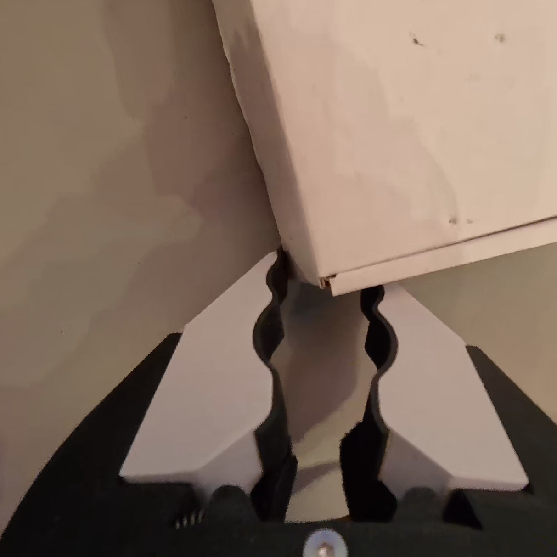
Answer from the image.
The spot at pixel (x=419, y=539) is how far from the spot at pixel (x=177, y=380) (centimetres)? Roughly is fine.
Somewhere around 6 centimetres.

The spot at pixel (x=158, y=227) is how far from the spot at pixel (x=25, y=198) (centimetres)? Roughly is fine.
Somewhere around 5 centimetres.

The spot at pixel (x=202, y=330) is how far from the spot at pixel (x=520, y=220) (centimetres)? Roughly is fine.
Somewhere around 9 centimetres.

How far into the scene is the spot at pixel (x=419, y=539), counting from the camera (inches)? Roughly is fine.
2 inches or so.

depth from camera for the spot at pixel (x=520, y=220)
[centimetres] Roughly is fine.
10 centimetres, roughly.

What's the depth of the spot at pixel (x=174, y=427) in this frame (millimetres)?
Somewhere near 73 millimetres.

